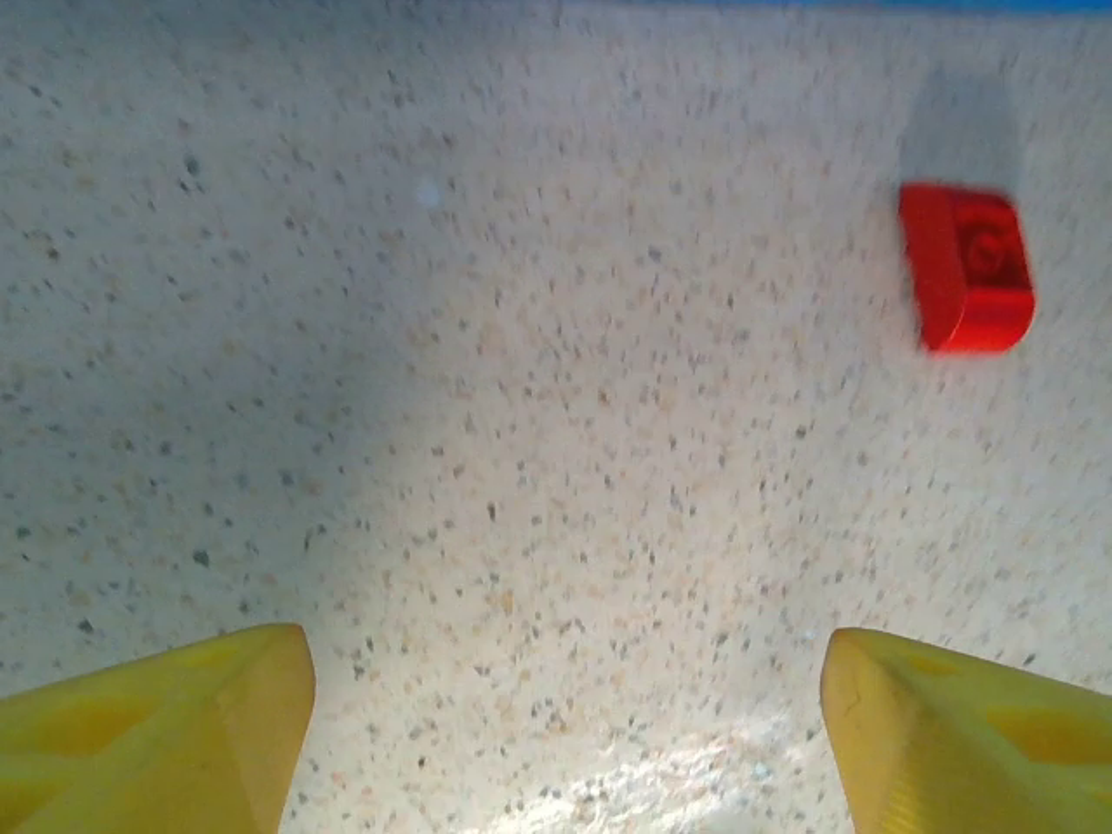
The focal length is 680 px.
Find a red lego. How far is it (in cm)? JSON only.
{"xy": [975, 294], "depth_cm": 22.1}
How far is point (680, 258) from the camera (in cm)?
22.0
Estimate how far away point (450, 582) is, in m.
0.18
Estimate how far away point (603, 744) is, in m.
0.18
